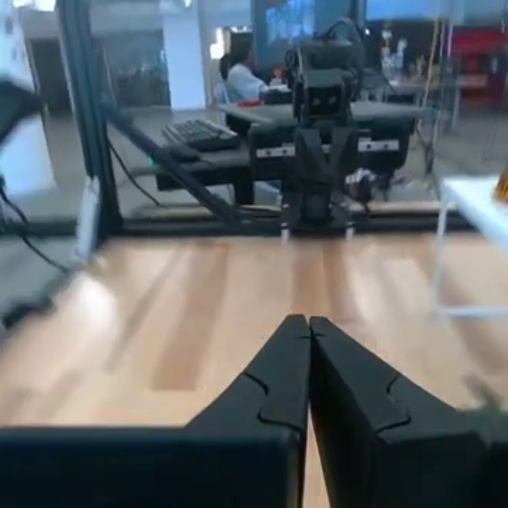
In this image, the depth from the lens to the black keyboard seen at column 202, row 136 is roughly forty-six inches.
